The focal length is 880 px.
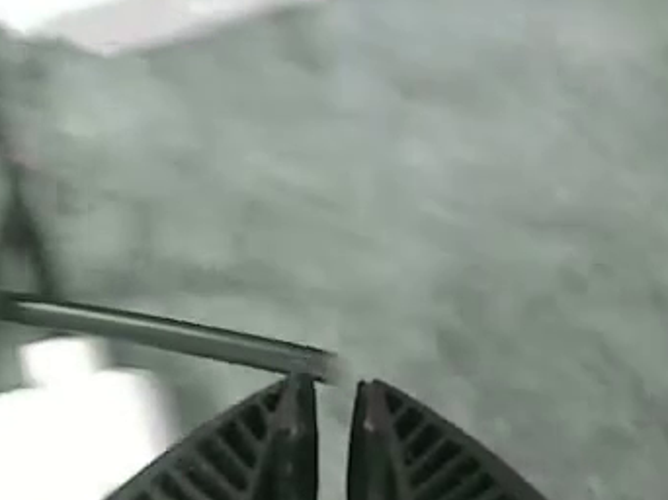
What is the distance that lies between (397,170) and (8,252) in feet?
0.25

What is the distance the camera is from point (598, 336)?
6.75 inches

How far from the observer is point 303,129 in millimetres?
174

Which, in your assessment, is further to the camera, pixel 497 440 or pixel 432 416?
pixel 497 440

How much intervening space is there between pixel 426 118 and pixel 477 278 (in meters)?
0.03

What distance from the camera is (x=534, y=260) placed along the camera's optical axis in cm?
17.2

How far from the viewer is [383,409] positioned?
122mm

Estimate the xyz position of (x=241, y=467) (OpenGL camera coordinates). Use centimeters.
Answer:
(-1.1, -2.7, -10.9)

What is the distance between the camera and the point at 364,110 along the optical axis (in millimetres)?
175

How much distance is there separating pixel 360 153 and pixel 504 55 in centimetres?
3.5

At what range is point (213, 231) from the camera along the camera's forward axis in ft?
0.57

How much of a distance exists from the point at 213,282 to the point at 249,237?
11 mm

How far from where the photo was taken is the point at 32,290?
17.1 centimetres

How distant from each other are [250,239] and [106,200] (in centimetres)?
2.9

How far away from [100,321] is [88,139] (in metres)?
0.04

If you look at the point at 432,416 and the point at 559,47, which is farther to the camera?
the point at 559,47

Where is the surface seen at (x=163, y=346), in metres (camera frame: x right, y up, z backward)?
(-0.033, -0.018, -0.170)

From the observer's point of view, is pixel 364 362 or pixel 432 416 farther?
pixel 364 362

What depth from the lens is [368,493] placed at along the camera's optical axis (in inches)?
4.72

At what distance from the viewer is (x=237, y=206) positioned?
0.17 meters

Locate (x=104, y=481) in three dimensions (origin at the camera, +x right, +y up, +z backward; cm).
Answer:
(-3.9, -3.9, -15.2)
